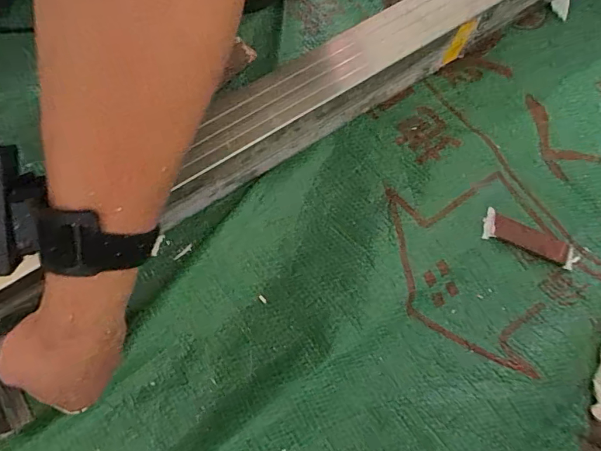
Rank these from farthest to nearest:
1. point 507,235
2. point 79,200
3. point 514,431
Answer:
point 507,235, point 514,431, point 79,200

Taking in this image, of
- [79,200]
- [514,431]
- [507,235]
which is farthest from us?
[507,235]

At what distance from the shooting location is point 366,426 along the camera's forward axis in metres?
0.35

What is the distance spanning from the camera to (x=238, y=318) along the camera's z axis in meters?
0.38

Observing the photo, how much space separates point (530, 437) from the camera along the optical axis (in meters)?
0.35

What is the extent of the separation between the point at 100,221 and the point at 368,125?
30.8 cm

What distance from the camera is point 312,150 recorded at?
438 millimetres

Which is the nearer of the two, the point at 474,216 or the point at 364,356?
the point at 364,356

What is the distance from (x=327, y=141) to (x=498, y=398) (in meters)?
0.28

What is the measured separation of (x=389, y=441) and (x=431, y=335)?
0.09 meters

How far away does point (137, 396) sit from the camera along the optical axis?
0.36 meters

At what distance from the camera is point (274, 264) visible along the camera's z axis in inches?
15.61

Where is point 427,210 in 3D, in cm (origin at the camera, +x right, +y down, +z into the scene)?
(11.9, -1.4, 40.8)

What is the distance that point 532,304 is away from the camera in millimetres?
391

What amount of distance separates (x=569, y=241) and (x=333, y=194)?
9.09 inches

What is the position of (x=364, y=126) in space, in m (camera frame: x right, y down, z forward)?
(0.066, -0.103, 0.449)

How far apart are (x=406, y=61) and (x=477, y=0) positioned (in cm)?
11.7

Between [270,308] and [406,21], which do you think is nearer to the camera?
[270,308]

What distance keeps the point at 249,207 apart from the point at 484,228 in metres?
0.23

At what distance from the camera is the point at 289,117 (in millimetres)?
378

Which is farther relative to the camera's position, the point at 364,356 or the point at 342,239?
the point at 342,239

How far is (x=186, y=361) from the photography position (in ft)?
1.22

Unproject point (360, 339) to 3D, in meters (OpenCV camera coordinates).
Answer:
(0.049, 0.094, 0.358)
